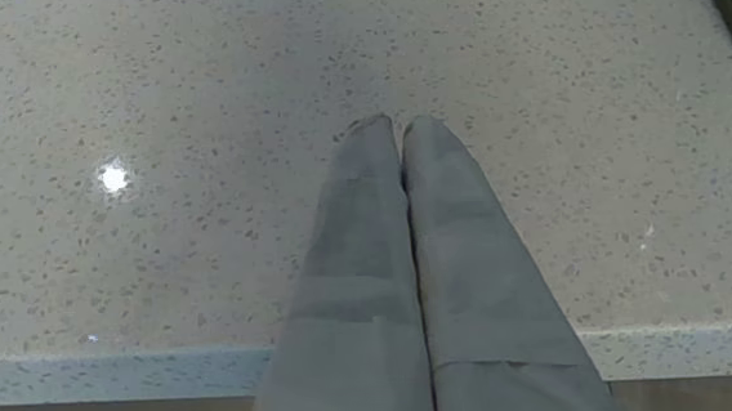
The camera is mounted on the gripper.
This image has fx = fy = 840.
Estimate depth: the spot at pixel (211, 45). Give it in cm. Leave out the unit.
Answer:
43.0
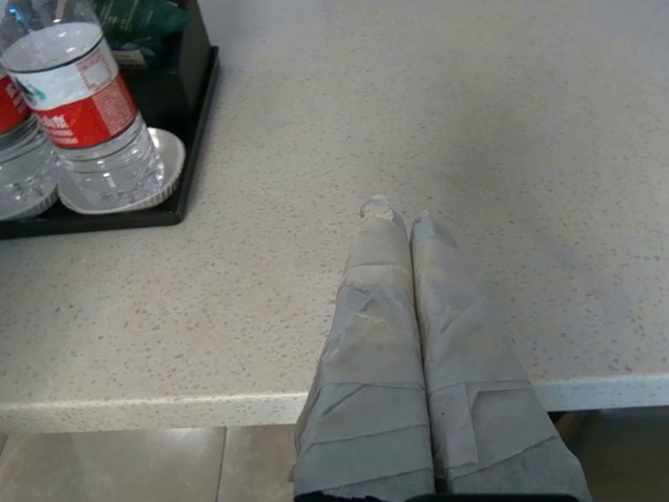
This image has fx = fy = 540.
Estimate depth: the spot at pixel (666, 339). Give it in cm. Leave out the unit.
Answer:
27.9
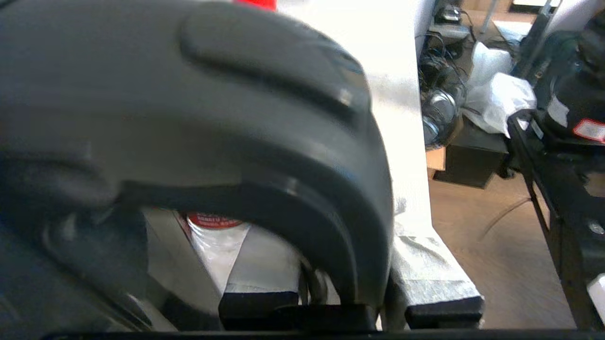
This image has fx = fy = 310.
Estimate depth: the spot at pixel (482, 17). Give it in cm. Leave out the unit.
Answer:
249.3
